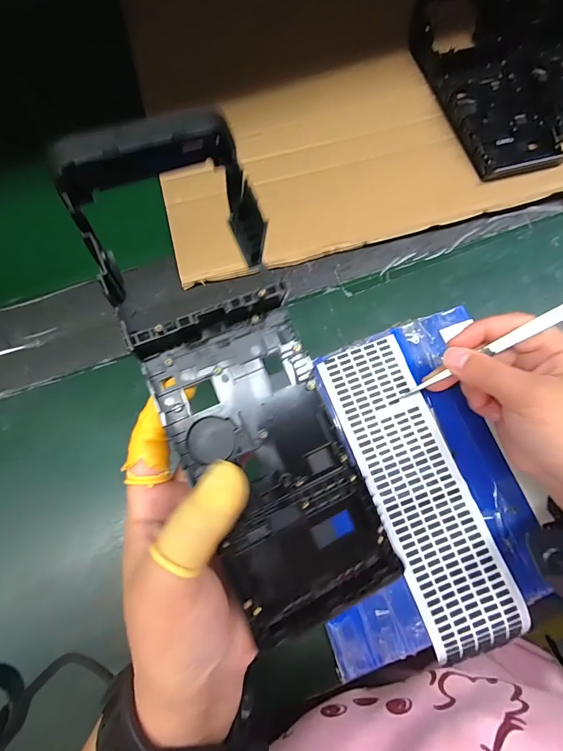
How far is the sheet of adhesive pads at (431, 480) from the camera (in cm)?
25.3
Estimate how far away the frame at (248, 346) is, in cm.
16.4
